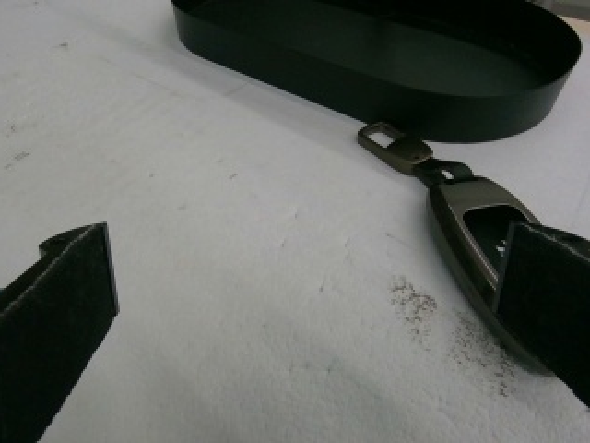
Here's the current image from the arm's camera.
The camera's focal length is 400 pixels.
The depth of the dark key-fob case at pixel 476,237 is 16.6 cm.
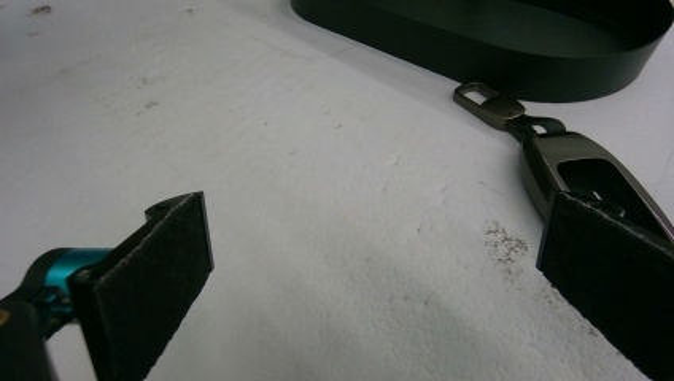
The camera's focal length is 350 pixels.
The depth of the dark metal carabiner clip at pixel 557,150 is 15.7 cm.
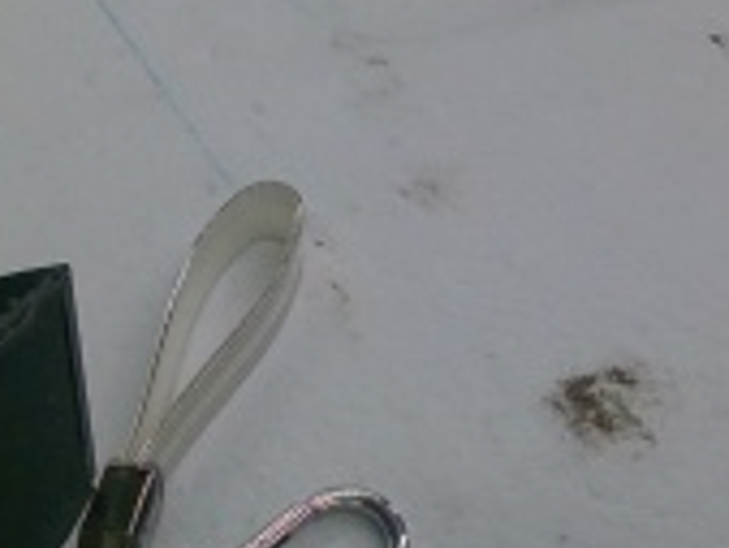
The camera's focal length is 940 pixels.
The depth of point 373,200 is 23.5 cm.
